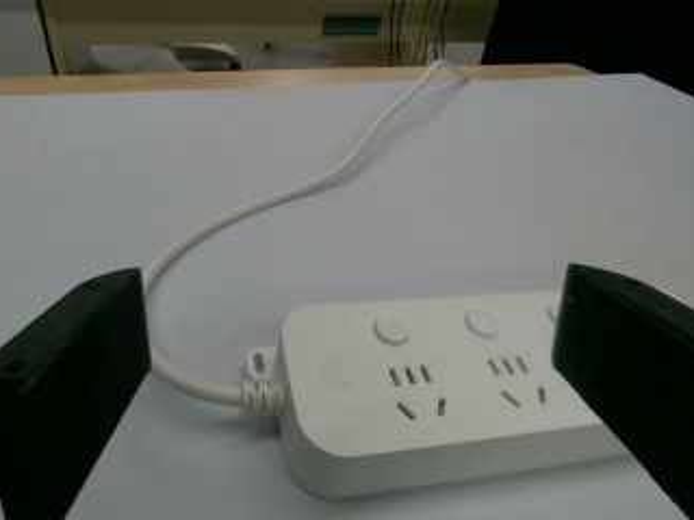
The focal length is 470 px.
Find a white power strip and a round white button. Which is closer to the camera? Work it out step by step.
White power strip: at (432, 401), depth ≈ 17.0 cm
Round white button: at (389, 328), depth ≈ 19.1 cm
Comparison: 17.0 < 19.1
Closer to the camera: white power strip
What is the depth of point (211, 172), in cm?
32.3
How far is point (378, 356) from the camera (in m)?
0.182
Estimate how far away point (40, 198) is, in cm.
28.0
